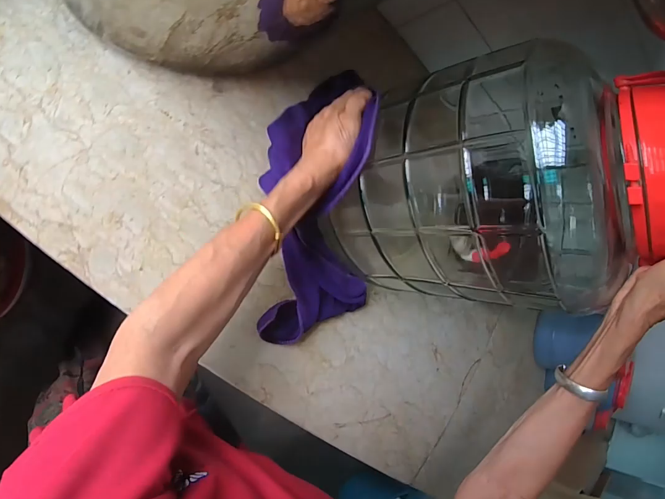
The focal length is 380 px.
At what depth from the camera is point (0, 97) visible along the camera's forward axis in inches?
9.90

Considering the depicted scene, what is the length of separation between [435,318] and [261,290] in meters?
0.32

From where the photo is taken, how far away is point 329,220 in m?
0.43

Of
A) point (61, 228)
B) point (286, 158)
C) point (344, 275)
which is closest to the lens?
point (61, 228)

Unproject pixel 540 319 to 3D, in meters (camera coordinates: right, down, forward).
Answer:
(0.545, 0.161, 0.872)

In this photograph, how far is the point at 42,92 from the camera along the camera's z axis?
0.915 ft

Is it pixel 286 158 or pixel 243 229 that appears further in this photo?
pixel 286 158

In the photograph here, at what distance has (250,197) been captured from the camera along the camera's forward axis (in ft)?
1.37

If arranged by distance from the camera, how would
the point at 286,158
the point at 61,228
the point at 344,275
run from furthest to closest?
the point at 344,275
the point at 286,158
the point at 61,228

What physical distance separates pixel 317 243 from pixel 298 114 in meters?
0.15

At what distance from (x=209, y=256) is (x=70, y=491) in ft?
0.67

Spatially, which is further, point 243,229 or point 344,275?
point 344,275

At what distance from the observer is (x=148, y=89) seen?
34.8 centimetres

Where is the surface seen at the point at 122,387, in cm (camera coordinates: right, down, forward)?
(-12.7, 8.4, 19.7)

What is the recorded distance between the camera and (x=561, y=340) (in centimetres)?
83.9

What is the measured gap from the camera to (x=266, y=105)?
0.43 m

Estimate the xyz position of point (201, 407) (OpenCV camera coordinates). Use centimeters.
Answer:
(-14.3, 17.8, 38.5)

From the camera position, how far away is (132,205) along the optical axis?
13.46 inches

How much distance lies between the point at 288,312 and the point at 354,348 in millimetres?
136

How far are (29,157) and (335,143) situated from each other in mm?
301

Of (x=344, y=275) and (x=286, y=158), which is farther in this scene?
(x=344, y=275)

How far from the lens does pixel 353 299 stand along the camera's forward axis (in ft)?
1.56

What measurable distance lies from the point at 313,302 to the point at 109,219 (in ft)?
0.80
